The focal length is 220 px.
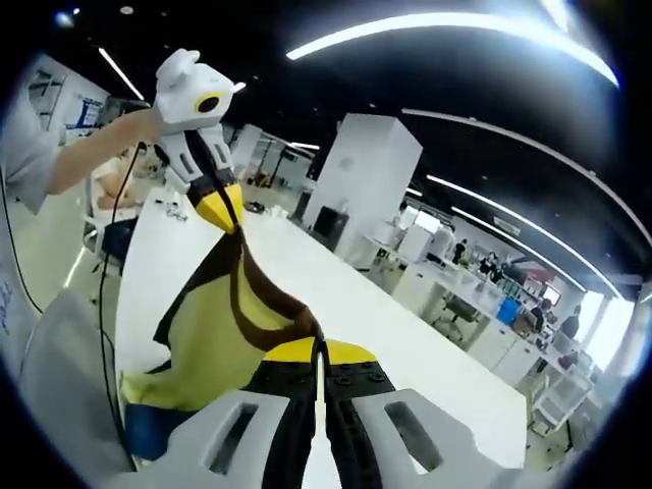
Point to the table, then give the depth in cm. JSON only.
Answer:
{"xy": [387, 326], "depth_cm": 80.8}

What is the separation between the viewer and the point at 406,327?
0.853 meters

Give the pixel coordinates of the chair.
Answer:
(51, 377)

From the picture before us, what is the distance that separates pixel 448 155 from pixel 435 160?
1.842 feet

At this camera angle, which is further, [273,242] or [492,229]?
[492,229]

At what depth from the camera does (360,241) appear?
325.4 centimetres

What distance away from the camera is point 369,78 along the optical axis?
221.9 centimetres

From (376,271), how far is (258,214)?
304.3cm

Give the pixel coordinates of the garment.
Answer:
[215, 326]

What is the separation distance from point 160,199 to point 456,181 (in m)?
5.432

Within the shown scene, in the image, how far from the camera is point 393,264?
4766mm

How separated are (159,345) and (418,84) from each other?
3.077 meters

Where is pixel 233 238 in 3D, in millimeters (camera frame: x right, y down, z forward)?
(-88, -7, 204)

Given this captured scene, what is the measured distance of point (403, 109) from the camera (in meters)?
2.595

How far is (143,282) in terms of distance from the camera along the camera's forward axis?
45.1 cm

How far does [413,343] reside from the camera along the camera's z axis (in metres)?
0.739

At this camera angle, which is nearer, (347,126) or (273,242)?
(273,242)

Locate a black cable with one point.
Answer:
(103, 306)

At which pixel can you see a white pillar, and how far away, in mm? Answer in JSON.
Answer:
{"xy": [367, 173], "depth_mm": 2916}

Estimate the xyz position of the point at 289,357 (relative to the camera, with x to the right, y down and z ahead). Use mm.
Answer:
(-15, 50, 88)

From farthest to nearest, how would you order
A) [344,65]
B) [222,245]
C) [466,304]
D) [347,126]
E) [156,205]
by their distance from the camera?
[347,126]
[466,304]
[344,65]
[156,205]
[222,245]

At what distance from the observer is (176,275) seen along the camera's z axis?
0.561m
